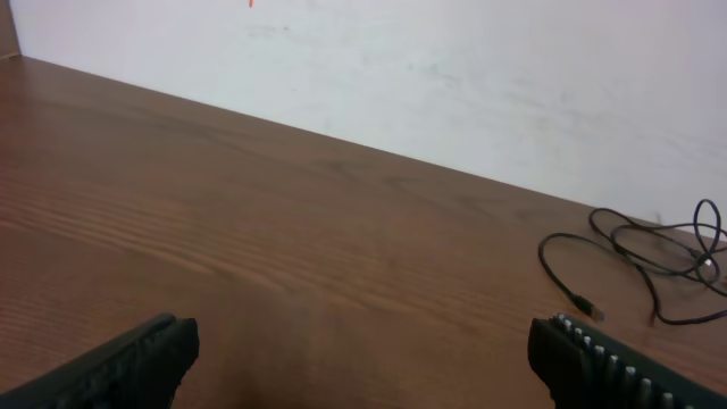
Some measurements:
Any idea how far the spot at pixel [295, 119] is from the white wall near [456, 78]?
10.3 inches.
I wonder if the spot at pixel [259, 270] is further away from the camera than the white wall near [456, 78].
No.
what depth is the spot at pixel [295, 119] at
23.9 inches.
